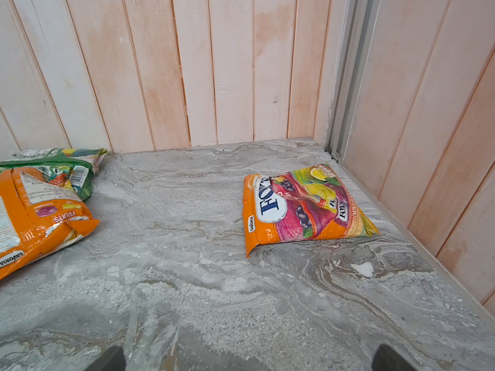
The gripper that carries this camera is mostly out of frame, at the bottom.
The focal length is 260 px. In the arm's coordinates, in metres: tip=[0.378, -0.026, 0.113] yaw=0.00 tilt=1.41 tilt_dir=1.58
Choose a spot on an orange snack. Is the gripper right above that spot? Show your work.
Orange snack: pixel (33, 217)
Where the gripper would land: below the picture
Offset right in the picture ≈ -0.230 m
Offset up in the picture ≈ 0.164 m
Picture right, in the arm's axes = (cos(yaw), sin(yaw)) = (cos(0.00), sin(0.00)) = (1.000, 0.000)
Picture up, in the arm's axes = (-sin(yaw), cos(yaw)) = (0.000, 1.000)
Move = offset right × picture right + offset up × picture up = -0.230 × (1.000, 0.000) + 0.164 × (0.000, 1.000) = (-0.230, 0.164) m
New position = tip + move = (0.378, -0.026) + (-0.230, 0.164) = (0.148, 0.138) m
Length of the move = √((-0.230)² + 0.164²) = 0.282 m
Lined up (within 0.02 m)? 0.282 ≥ 0.02, so no
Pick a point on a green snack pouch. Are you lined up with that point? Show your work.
Green snack pouch: pixel (68, 166)
Where the gripper would land: below the picture
Offset right in the picture ≈ -0.251 m
Offset up in the picture ≈ 0.265 m
Picture right, in the arm's axes = (cos(yaw), sin(yaw)) = (cos(0.00), sin(0.00)) = (1.000, 0.000)
Picture up, in the arm's axes = (-sin(yaw), cos(yaw)) = (0.000, 1.000)
Move = offset right × picture right + offset up × picture up = -0.251 × (1.000, 0.000) + 0.265 × (0.000, 1.000) = (-0.251, 0.265) m
New position = tip + move = (0.378, -0.026) + (-0.251, 0.265) = (0.127, 0.239) m
Length of the move = √((-0.251)² + 0.265²) = 0.365 m
Lined up (within 0.02 m)? 0.365 ≥ 0.02, so no
